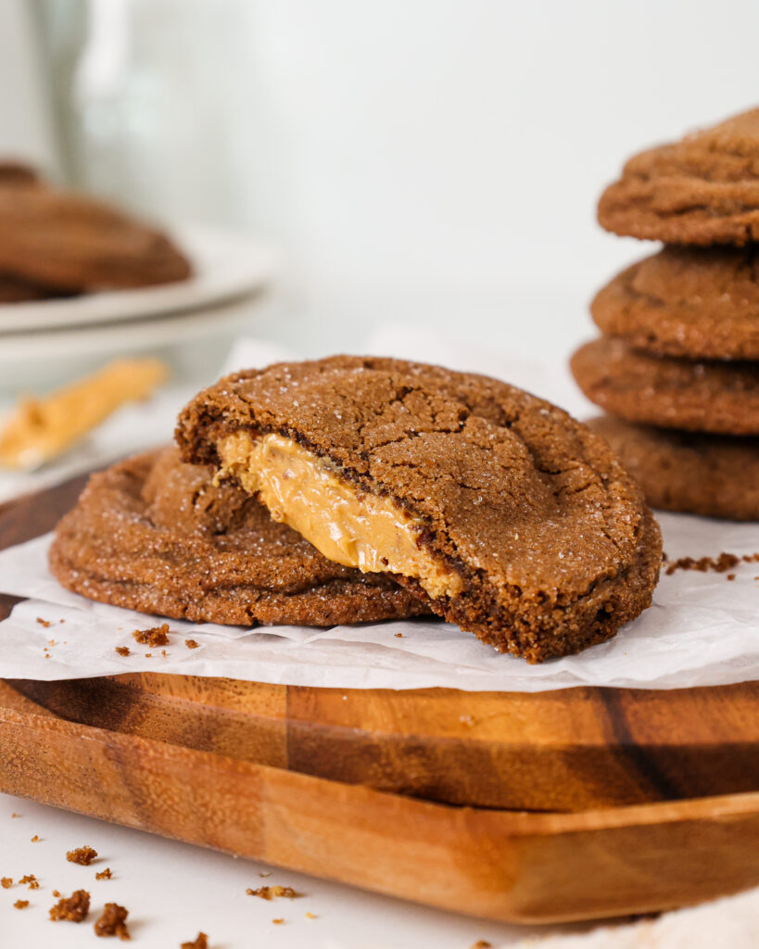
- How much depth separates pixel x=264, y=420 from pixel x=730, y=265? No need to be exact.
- 2in.
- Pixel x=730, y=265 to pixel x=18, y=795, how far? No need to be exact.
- 7in.
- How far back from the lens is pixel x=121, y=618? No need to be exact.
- 12in.
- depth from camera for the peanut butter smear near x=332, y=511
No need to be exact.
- 12in.
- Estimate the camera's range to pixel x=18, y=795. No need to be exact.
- 11in.
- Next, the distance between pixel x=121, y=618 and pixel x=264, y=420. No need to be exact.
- 2in.
